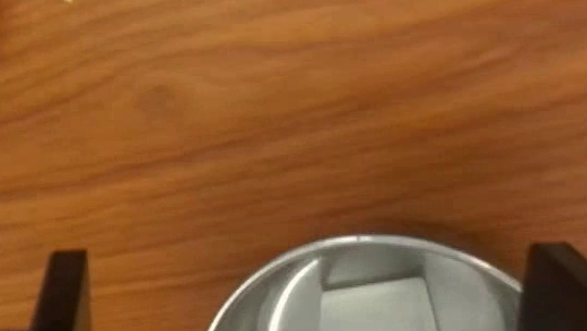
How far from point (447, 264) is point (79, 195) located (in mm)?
136

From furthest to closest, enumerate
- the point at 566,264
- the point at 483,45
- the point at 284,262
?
the point at 483,45 > the point at 284,262 > the point at 566,264

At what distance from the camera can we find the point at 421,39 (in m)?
0.27

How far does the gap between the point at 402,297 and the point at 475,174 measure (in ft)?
0.15

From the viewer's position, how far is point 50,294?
131mm

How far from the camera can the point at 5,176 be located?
11.86 inches

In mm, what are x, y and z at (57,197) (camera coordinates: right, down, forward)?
(-92, 12, 301)

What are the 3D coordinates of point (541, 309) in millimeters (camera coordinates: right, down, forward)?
(48, 28, 164)

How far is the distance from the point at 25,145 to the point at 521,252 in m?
0.18

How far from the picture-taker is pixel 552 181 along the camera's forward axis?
273 mm

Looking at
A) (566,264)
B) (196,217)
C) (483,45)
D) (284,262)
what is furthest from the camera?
(196,217)

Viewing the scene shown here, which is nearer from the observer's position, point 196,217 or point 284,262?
point 284,262

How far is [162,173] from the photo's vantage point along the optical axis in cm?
29.2

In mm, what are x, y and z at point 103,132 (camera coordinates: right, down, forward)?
(-70, -12, 290)

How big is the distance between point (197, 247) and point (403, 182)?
0.08 meters

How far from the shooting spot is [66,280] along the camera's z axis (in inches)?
5.30

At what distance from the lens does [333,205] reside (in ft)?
0.94

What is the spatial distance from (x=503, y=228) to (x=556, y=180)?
0.02 metres

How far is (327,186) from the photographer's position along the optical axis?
11.17 inches

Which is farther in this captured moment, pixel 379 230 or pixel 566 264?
pixel 379 230

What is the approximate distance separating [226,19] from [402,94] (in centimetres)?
6.4

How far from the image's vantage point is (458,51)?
26.6 centimetres
